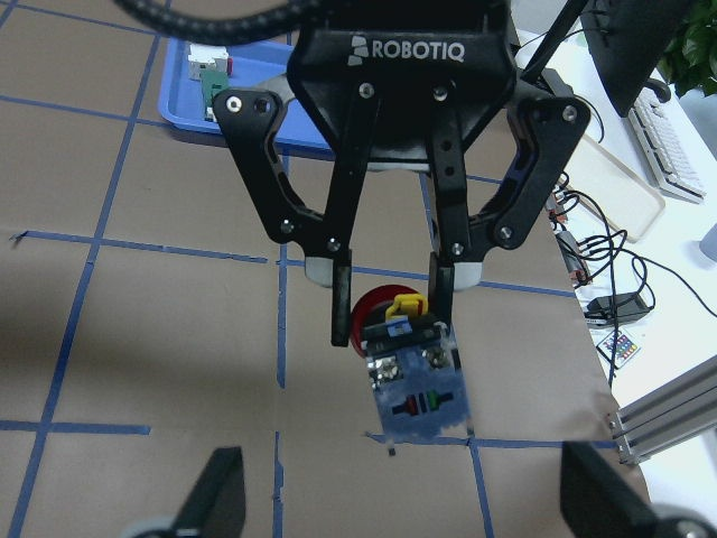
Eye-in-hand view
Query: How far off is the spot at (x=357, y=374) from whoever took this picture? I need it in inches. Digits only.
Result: 25.8
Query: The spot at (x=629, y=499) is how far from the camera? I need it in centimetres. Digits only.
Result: 11.3
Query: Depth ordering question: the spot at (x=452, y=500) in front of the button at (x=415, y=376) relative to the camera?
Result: No
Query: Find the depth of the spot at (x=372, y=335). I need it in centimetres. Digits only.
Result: 18.5
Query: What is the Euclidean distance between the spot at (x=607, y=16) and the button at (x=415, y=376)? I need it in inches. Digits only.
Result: 51.2
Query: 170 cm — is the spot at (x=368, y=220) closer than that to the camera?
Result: Yes
